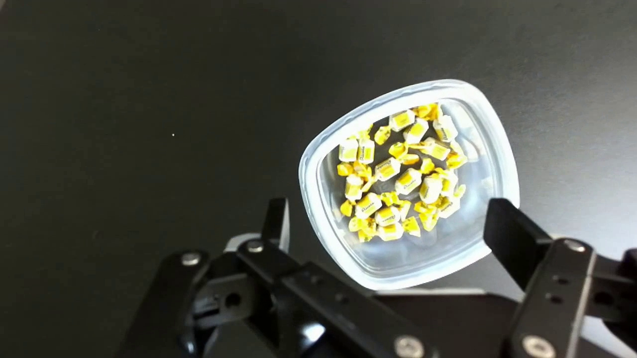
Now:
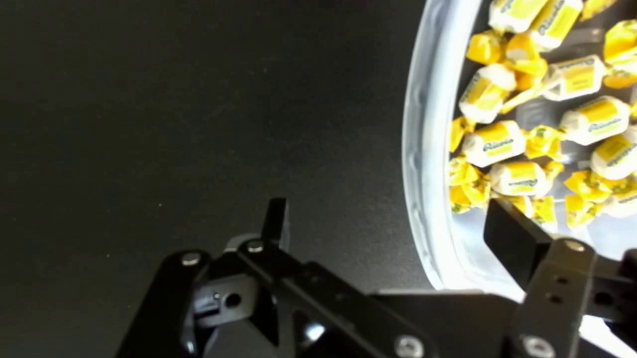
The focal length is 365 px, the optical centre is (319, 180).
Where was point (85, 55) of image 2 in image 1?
[170, 229]
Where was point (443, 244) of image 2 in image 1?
[349, 265]
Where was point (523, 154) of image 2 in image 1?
[383, 205]
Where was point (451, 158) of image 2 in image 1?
[351, 218]
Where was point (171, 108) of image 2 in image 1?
[214, 238]
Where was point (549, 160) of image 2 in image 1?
[396, 204]
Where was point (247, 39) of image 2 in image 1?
[238, 198]
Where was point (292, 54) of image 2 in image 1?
[261, 197]
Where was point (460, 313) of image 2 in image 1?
on the gripper
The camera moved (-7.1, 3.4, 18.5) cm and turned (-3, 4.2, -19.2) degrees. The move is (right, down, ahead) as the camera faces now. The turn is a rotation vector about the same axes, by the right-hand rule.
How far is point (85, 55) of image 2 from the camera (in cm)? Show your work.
Match in image 1: (170, 229)
Lens distortion: small
With the camera's turn undone = (170, 229) rotated by (3, -4.2, 19.2) degrees = (134, 154)
Shift in y = 154 − 55 = 99 px
Pixels from centre = 154 − 180 = -26 px
Depth = (focal length × move down − pixels from centre × move ahead) ÷ shift = (365 × 3.4 − (-26) × 18.5) ÷ 99 = (1241 − (-481)) ÷ 99 = 1722 ÷ 99 = 17.4 cm
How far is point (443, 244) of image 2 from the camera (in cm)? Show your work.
Match in image 1: (349, 265)
Lens distortion: small
With the camera's turn undone = (349, 265) rotated by (3, -4.2, 19.2) degrees = (296, 246)
Shift in x = 296 − 443 = -147 px
Pixels from centre = 296 − 319 = -23 px
Depth = (focal length × move right − pixels from centre × move ahead) ÷ shift = (365 × (-7.1) − (-23) × 18.5) ÷ (-147) = (-2591.5 − (-425.5)) ÷ (-147) = -2166 ÷ (-147) = 14.7 cm
